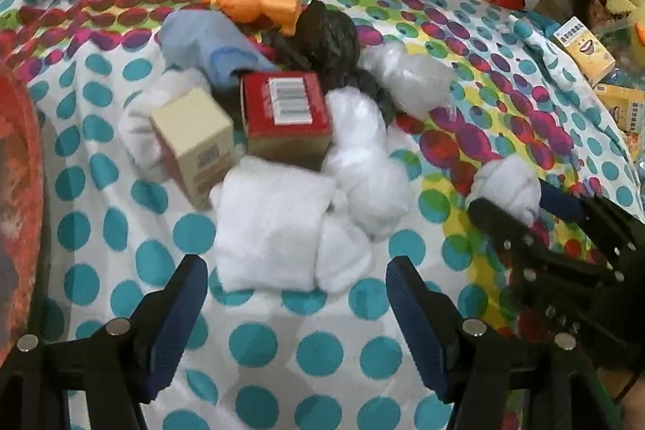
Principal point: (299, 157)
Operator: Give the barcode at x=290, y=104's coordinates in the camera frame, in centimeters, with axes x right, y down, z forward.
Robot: -0.2, -3.3, 17.2
